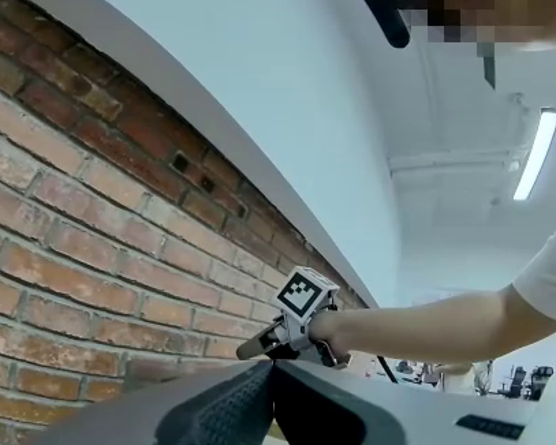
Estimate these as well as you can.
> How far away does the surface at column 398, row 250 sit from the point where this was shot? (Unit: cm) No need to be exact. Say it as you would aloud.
two hundred fifty centimetres
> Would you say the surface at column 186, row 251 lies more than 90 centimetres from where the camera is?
no
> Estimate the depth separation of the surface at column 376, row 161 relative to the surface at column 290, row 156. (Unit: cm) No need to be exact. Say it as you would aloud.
ninety-three centimetres
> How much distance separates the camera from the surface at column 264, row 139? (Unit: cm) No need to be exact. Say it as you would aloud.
forty-one centimetres
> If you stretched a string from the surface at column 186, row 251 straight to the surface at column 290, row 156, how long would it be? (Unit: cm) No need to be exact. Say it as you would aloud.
thirty-two centimetres
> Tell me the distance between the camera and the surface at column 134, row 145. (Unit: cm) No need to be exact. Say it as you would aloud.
thirty-three centimetres
